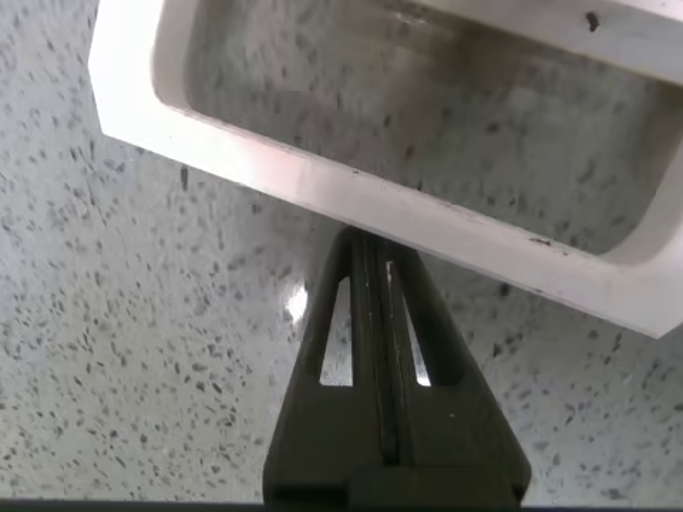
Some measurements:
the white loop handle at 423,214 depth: 10.1 cm
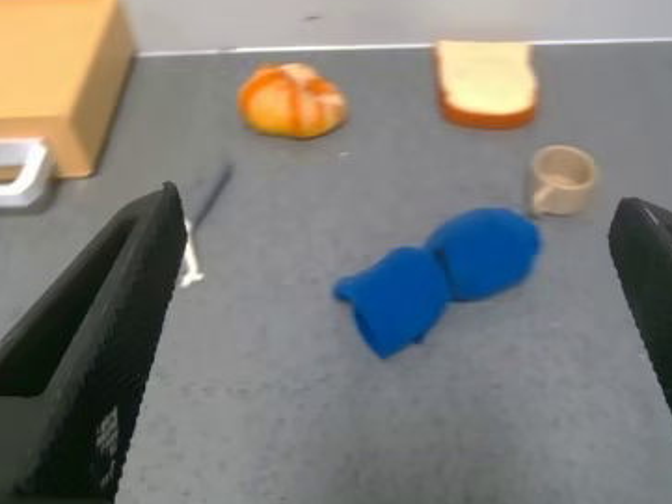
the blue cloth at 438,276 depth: 44.0 cm
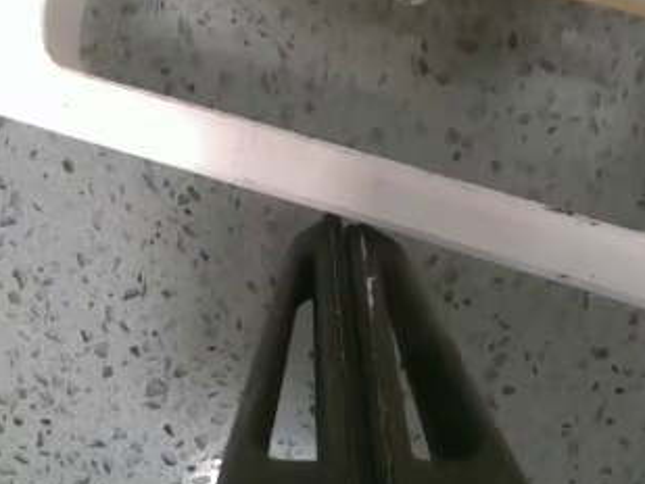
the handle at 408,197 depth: 11.1 cm
